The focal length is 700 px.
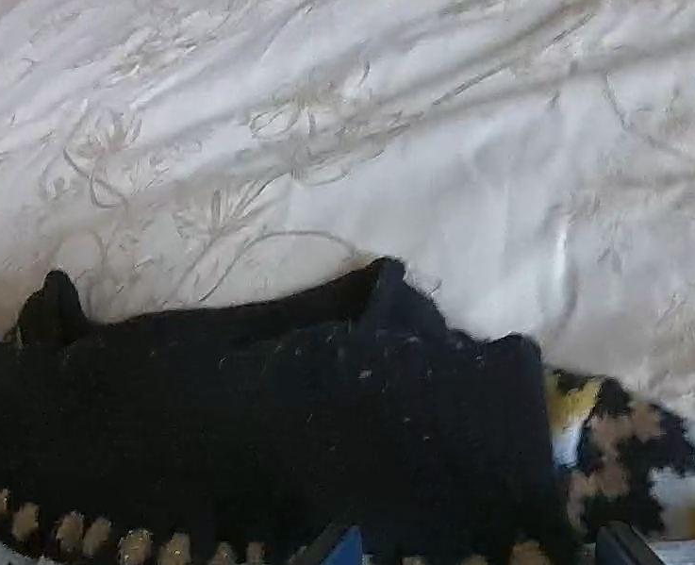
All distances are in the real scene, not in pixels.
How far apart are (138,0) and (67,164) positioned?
0.28m

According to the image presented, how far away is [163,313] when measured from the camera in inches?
10.73

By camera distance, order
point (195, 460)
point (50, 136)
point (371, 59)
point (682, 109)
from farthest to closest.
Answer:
point (50, 136), point (371, 59), point (682, 109), point (195, 460)

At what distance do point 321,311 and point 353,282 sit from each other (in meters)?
0.01

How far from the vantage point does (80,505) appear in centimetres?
20.5

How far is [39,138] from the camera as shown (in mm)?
464

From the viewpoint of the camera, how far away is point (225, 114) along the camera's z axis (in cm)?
37.6

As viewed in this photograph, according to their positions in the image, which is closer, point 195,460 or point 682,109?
point 195,460

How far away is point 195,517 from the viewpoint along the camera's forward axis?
187mm

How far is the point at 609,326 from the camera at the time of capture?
0.20 m

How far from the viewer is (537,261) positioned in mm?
223

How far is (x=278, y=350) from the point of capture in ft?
0.71

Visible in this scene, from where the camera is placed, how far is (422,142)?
0.937 ft

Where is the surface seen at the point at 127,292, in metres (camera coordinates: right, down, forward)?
(-0.096, 0.002, 0.296)

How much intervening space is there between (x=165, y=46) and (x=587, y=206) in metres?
0.37

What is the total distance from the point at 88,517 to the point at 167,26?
422 millimetres

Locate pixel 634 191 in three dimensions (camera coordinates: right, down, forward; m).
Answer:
(0.097, -0.033, 0.226)

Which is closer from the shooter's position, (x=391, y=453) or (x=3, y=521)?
(x=391, y=453)

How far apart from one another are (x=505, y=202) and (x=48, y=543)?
19.5cm

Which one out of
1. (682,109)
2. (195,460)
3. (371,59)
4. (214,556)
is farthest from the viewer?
(371,59)

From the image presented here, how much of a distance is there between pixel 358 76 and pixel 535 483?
0.825ft

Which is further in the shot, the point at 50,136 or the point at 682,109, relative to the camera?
the point at 50,136

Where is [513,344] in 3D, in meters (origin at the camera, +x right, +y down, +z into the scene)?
(0.046, 0.017, 0.192)
